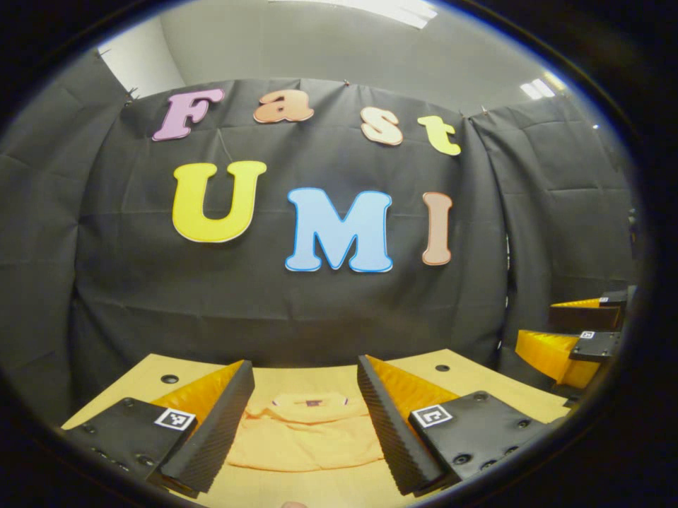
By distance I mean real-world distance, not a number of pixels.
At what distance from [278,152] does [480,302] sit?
115.3 cm

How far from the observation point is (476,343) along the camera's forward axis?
88.9cm

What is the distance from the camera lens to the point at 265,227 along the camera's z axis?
0.762 meters

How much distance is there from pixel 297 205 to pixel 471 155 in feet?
3.256

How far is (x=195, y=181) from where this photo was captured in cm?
69.3

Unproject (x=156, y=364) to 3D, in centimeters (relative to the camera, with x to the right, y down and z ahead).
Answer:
(-58.2, 42.2, 47.4)

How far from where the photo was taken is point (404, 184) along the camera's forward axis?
0.912 meters

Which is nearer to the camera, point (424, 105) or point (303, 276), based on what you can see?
point (303, 276)

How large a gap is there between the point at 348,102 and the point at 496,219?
3.266ft

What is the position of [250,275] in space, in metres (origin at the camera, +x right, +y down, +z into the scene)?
(-0.303, 0.083, 0.733)

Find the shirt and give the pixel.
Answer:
(304, 437)

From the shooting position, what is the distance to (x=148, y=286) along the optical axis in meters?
0.603

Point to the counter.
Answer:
(148, 381)

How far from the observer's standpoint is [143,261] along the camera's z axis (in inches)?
23.82

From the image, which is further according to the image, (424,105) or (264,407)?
(424,105)

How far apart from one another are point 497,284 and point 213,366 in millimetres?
1273

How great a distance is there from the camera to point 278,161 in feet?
2.613

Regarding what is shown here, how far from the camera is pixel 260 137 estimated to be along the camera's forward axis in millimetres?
786

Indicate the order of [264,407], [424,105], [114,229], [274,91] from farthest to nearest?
[424,105], [274,91], [114,229], [264,407]
